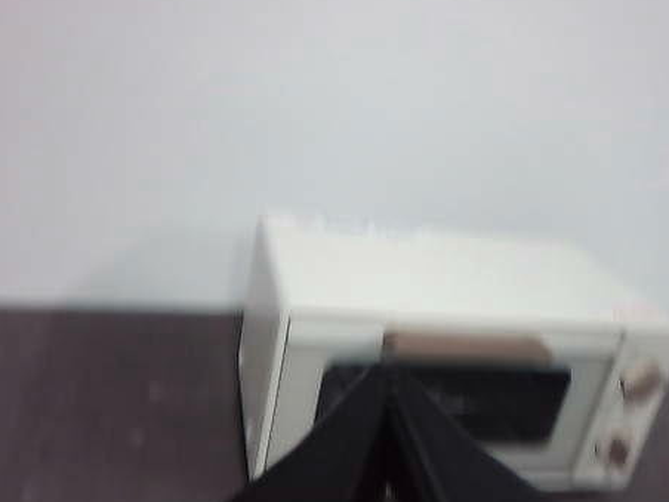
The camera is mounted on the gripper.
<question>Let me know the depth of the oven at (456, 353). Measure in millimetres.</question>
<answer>Roughly 519 millimetres.</answer>
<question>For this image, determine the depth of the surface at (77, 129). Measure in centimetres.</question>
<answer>Approximately 76.4 centimetres.</answer>
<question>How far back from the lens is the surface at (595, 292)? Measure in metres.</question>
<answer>About 0.623 metres from the camera.</answer>
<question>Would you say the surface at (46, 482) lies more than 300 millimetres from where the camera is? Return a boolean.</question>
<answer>True</answer>
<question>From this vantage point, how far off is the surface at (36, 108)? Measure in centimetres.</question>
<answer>That's 74.7 centimetres.</answer>
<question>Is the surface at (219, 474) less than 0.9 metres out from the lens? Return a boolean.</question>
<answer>True</answer>
